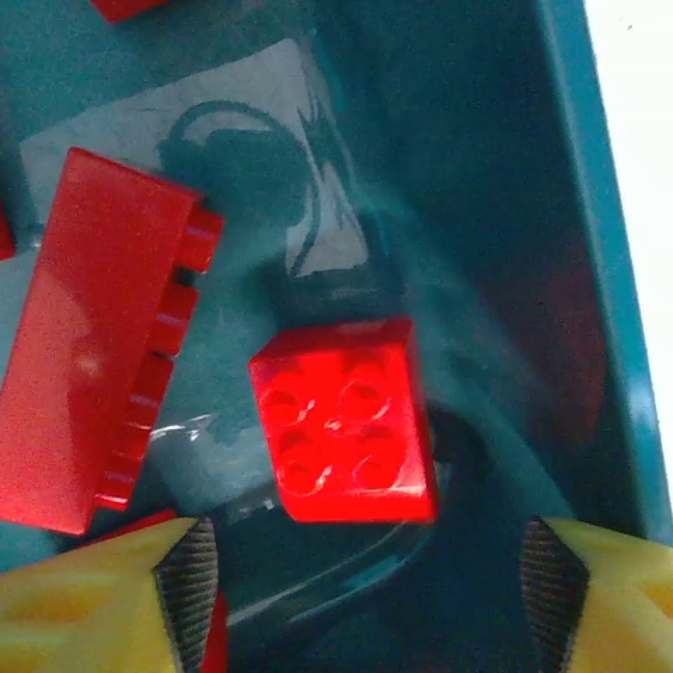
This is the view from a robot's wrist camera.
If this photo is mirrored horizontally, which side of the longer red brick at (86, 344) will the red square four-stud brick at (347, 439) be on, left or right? left
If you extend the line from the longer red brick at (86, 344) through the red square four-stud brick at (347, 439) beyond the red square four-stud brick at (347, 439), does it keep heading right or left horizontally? right
